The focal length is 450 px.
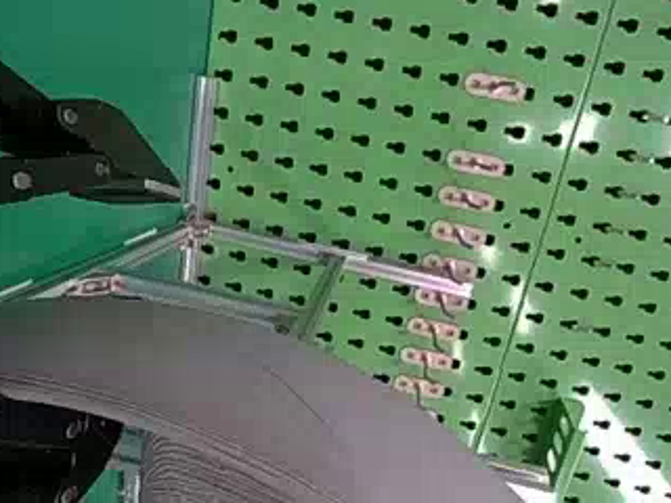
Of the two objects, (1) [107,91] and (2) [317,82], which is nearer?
(1) [107,91]

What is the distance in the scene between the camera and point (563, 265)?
619 mm

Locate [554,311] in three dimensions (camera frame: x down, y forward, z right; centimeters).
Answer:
(8.7, 63.7, 31.9)

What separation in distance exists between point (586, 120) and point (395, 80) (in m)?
0.253

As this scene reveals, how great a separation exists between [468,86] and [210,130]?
0.353 metres

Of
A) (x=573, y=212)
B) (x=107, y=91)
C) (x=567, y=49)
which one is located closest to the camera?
(x=107, y=91)

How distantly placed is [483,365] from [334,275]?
29.5 cm

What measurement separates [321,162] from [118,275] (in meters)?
0.304

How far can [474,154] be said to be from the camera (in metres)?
0.598

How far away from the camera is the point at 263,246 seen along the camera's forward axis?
0.654 metres

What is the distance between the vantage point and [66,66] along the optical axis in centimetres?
38.3

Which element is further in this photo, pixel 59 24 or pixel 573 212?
pixel 573 212

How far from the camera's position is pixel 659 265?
60.0cm

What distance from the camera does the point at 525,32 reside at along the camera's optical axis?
1.814 feet

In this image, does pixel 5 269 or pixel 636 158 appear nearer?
pixel 5 269

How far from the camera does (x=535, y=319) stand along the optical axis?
0.654m

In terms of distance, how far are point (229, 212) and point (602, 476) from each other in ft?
2.354

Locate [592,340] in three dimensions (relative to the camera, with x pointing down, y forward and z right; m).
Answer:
(0.131, 0.640, 0.378)

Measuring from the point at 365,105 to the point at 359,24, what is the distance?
0.330ft

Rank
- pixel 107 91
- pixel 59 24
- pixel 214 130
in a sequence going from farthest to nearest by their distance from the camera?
pixel 214 130
pixel 107 91
pixel 59 24

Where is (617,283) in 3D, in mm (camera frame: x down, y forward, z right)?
(46, 615, 399)

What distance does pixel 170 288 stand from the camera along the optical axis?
0.444 m

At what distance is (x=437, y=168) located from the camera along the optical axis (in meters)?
0.611
